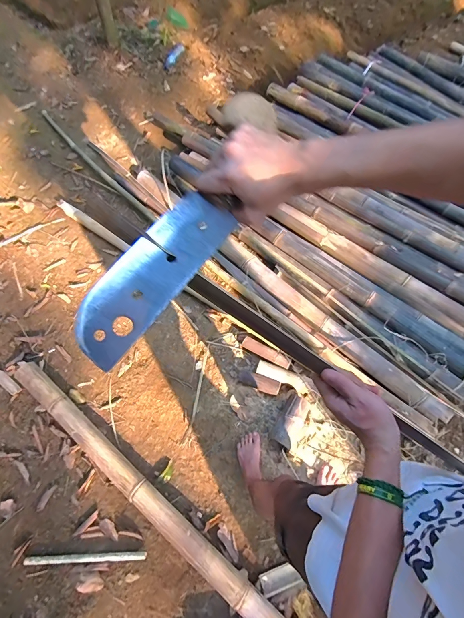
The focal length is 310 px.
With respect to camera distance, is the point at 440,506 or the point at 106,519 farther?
the point at 106,519

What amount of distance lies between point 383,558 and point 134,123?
2.911 metres

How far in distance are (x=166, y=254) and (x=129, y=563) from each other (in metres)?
1.319

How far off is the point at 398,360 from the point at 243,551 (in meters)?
1.024

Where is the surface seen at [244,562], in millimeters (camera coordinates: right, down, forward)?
(47, 942, 1163)

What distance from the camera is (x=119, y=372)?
1.442m

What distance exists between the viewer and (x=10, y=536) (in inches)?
46.68

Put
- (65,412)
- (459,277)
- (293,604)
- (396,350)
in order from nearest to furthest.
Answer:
(293,604) < (65,412) < (396,350) < (459,277)

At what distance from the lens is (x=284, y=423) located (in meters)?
1.284

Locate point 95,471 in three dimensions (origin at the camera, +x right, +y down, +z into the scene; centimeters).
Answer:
(-55.8, 66.8, 128.7)

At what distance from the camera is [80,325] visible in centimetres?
30.2

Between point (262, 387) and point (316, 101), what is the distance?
7.005 feet

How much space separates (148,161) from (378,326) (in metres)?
1.908

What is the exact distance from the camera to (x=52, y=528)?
1206 mm

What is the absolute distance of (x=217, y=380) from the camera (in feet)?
4.769

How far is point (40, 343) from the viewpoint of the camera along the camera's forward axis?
1492 mm

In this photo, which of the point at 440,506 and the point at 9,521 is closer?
the point at 440,506

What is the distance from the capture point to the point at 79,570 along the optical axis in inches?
44.43

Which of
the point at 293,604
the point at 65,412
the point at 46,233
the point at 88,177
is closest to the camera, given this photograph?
the point at 293,604

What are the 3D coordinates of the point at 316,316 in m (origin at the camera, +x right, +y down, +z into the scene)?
(0.411, 0.036, 1.527)

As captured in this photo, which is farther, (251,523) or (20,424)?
(20,424)

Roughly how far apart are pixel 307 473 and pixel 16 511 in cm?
115.7

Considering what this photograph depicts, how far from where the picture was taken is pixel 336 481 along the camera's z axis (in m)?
1.273
